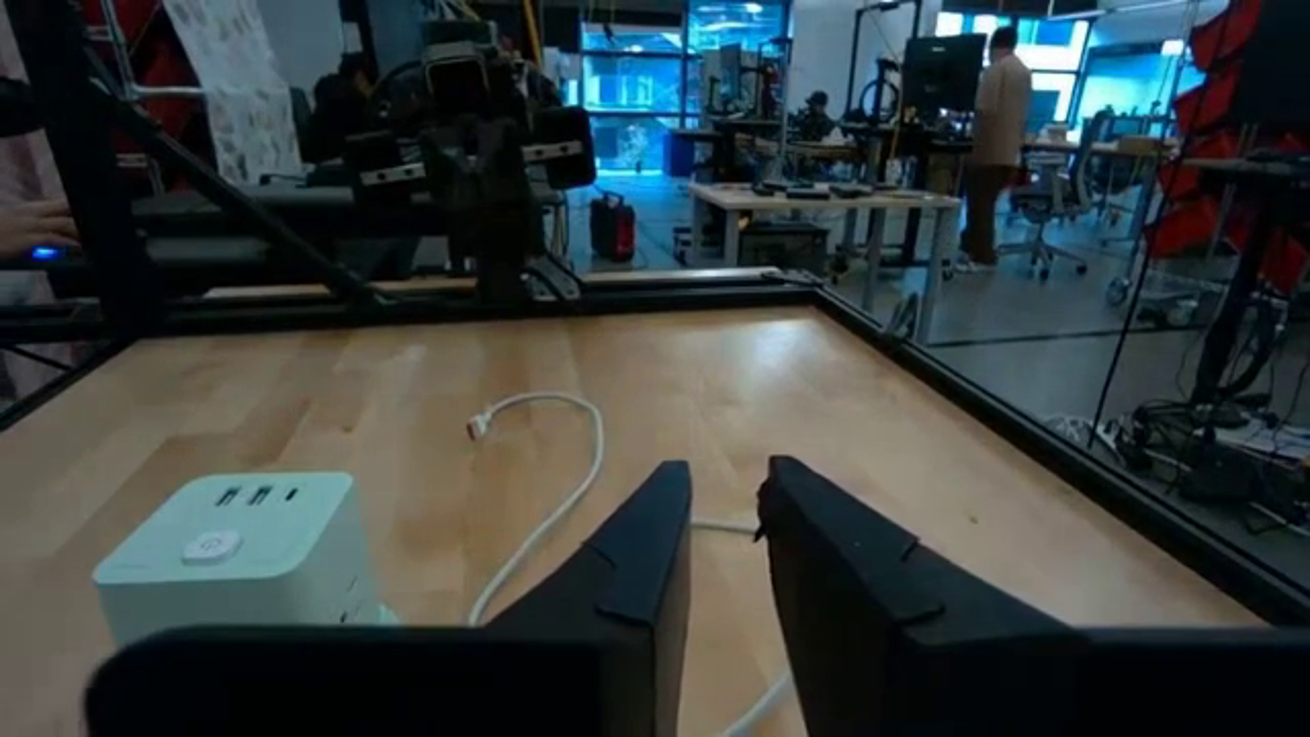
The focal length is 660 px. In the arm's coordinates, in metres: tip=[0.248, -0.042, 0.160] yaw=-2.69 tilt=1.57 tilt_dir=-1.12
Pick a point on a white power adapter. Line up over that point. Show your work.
White power adapter: pixel (248, 553)
Where the gripper would land: below the picture
Error right in the picture ≈ -0.147 m
Error up in the picture ≈ 0.089 m
Picture right, in the arm's axes = (cos(yaw), sin(yaw)) = (cos(-2.69), sin(-2.69)) = (-0.900, -0.436)
Picture up, in the arm's axes = (-sin(yaw), cos(yaw)) = (0.436, -0.900)
Move = error right × picture right + error up × picture up = -0.147 × (-0.900, -0.436) + 0.089 × (0.436, -0.900) = (0.171, -0.016) m
Target = tip + move = (0.248, -0.042) + (0.171, -0.016) = (0.419, -0.058) m
Length of the move = √(0.171² + (-0.016)²) = 0.172 m
Lined up to begin with (within 0.02 m)? 0.172 ≥ 0.02, so no
